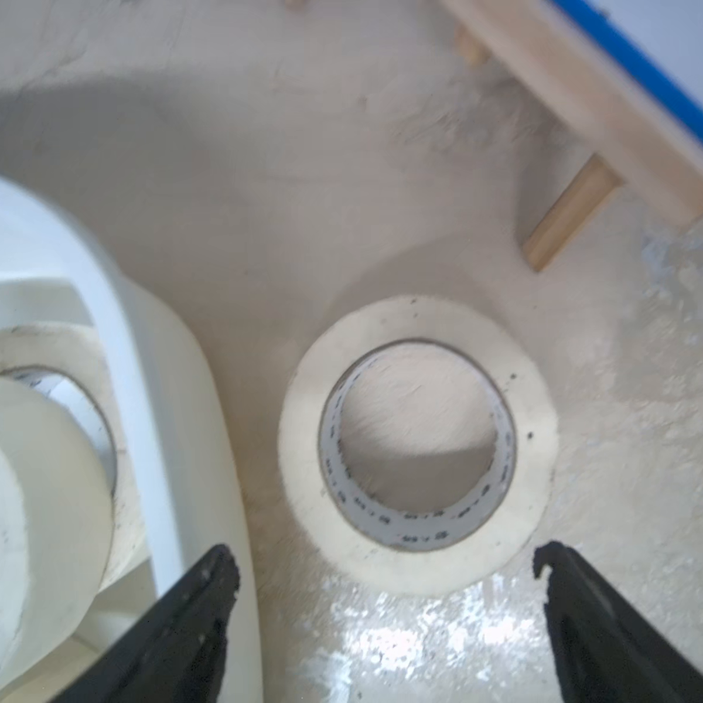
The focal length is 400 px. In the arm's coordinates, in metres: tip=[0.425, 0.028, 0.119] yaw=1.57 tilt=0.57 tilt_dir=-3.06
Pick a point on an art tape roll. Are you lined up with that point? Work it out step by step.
Art tape roll: at (407, 552)
Spot straight below the gripper: (404, 480)
Offset right in the picture ~ 0.002 m
Offset up in the picture ~ -0.020 m
Picture right, in the arm's axes = (cos(yaw), sin(yaw)) = (cos(1.57), sin(1.57)) = (0.001, 1.000)
Picture up, in the arm's axes = (-sin(yaw), cos(yaw)) = (-1.000, 0.001)
Move = offset right * picture right + offset up * picture up = 0.002 * (0.001, 1.000) + (-0.020) * (-1.000, 0.001) = (0.020, 0.002) m
New position = tip + move = (0.425, 0.028) + (0.020, 0.002) = (0.445, 0.030) m
Distance to move = sqrt(0.020**2 + 0.002**2) = 0.02010 m
Lined up (within 0.02 m)? 0.02010 >= 0.02, so no
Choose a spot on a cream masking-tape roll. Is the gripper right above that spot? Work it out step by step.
Cream masking-tape roll: at (48, 352)
Spot straight below the gripper: (404, 480)
Offset right in the picture ~ -0.154 m
Offset up in the picture ~ 0.056 m
Picture right, in the arm's axes = (cos(yaw), sin(yaw)) = (cos(1.57), sin(1.57)) = (0.001, 1.000)
Picture up, in the arm's axes = (-sin(yaw), cos(yaw)) = (-1.000, 0.001)
Move = offset right * picture right + offset up * picture up = -0.154 * (0.001, 1.000) + 0.056 * (-1.000, 0.001) = (-0.056, -0.154) m
New position = tip + move = (0.425, 0.028) + (-0.056, -0.154) = (0.369, -0.126) m
Distance to move = sqrt((-0.056)**2 + (-0.154)**2) = 0.164 m
Lined up (within 0.02 m)? 0.164 >= 0.02, so no
